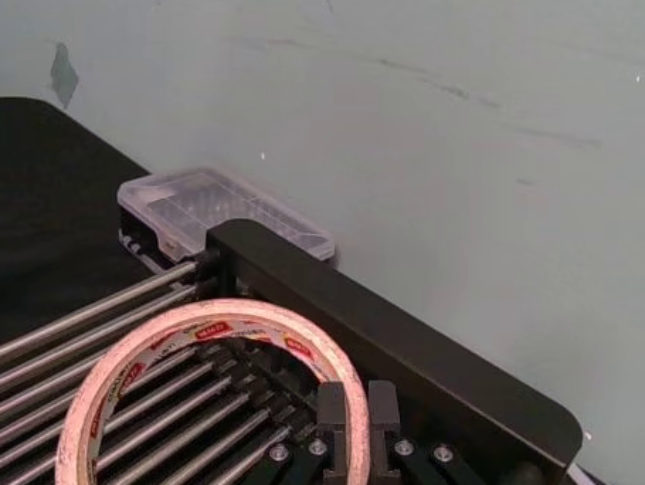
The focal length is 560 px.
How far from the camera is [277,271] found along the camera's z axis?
0.959 feet

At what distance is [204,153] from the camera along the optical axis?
1.634 ft

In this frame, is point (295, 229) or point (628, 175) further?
point (295, 229)

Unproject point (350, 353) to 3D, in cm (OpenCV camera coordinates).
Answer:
(1.4, 5.3, 26.7)

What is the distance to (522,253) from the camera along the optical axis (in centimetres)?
30.9

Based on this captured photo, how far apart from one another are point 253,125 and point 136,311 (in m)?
0.20

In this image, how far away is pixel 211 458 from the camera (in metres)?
0.28

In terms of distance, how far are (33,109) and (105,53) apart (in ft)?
0.56

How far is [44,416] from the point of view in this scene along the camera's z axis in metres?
0.27

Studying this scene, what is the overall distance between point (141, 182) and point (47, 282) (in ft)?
0.33

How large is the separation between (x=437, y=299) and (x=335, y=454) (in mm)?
219

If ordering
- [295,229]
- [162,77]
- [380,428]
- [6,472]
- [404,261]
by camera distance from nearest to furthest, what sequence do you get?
[380,428] → [6,472] → [404,261] → [295,229] → [162,77]

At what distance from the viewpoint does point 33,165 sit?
552mm

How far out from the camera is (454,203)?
12.97 inches

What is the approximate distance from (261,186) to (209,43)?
0.402 feet

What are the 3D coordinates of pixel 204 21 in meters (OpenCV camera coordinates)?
(-0.094, -0.176, 0.441)

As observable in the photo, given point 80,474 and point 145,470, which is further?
point 145,470

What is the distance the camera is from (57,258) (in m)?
0.43

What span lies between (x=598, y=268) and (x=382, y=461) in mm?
183

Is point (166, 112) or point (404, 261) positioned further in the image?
point (166, 112)

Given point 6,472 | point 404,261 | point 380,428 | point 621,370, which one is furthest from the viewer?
point 404,261

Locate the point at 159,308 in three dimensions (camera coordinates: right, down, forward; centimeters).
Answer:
(-8.7, 3.5, 30.1)

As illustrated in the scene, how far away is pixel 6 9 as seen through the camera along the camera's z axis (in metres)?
0.71
